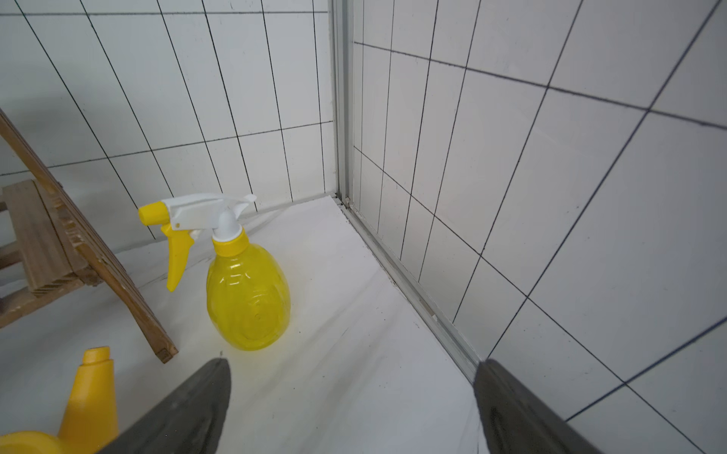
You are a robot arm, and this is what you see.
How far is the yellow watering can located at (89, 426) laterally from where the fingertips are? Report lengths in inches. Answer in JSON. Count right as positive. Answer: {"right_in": -6.9}
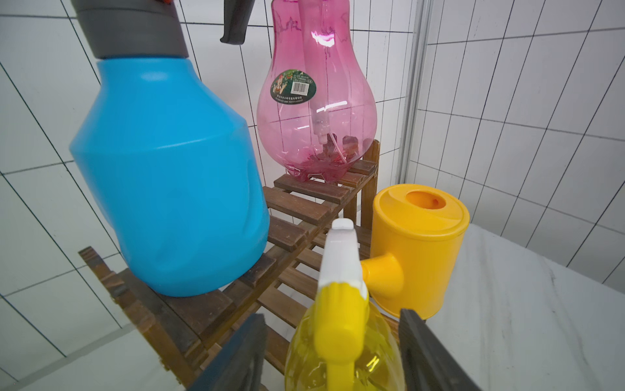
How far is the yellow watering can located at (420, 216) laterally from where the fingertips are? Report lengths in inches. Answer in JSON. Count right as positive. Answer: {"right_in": 3.8}
